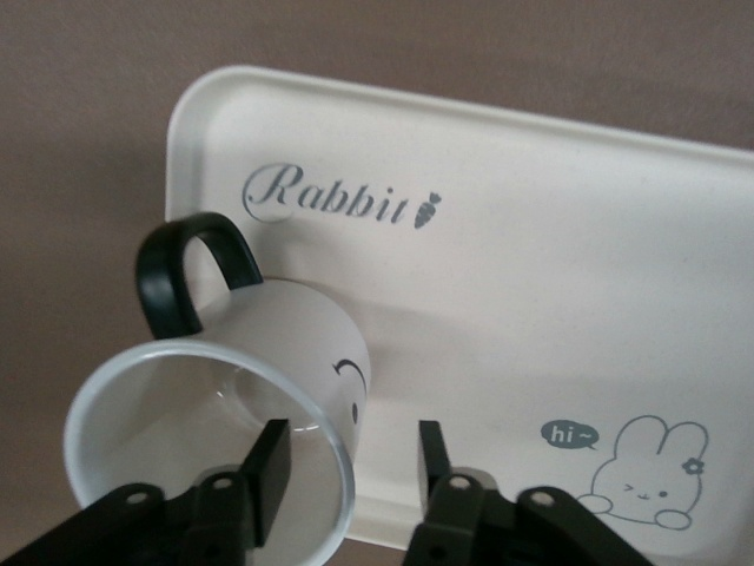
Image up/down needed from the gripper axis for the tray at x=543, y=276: up
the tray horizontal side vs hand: right
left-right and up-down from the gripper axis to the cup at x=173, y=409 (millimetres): 76 left, 9 up
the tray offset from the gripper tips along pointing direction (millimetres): 41
